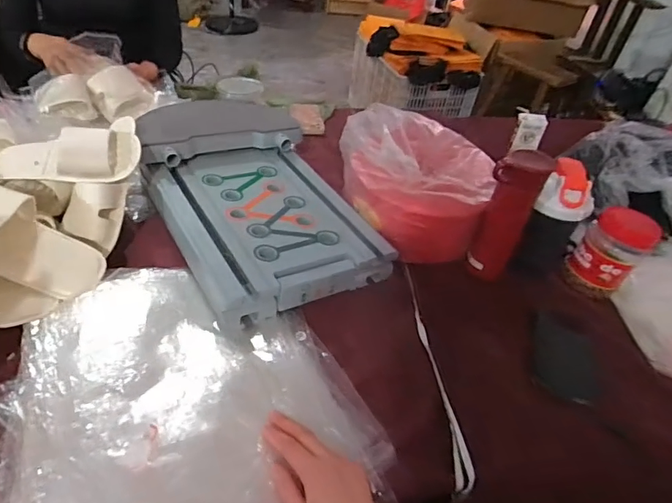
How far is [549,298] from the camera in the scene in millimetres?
879

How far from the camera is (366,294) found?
30.78 inches

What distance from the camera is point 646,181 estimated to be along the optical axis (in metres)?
1.097

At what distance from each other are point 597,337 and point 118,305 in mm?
759

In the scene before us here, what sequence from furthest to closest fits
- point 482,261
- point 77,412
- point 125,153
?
point 482,261
point 125,153
point 77,412

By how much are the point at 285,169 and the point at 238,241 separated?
267mm

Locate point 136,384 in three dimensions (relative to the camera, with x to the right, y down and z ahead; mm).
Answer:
(-235, 156, 528)

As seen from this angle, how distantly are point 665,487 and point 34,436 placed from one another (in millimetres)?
867

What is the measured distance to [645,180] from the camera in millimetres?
1099

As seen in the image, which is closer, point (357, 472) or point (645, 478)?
point (357, 472)

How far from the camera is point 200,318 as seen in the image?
25.30 inches

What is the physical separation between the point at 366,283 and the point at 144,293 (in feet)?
1.157

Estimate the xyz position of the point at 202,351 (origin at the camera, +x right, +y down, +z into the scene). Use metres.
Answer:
(-0.174, 0.130, 0.588)

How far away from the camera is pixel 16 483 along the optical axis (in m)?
0.441

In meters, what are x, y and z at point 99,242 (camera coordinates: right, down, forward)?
(-0.386, -0.016, 0.731)

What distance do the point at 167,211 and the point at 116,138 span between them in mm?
154

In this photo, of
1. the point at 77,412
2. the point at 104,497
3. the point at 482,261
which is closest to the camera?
the point at 104,497

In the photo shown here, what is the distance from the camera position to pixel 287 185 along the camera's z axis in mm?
889

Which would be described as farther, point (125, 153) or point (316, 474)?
point (125, 153)

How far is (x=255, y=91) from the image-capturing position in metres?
1.229

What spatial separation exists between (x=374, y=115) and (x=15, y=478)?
2.416ft

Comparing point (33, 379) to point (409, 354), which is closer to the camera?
point (33, 379)

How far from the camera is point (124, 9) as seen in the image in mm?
1309
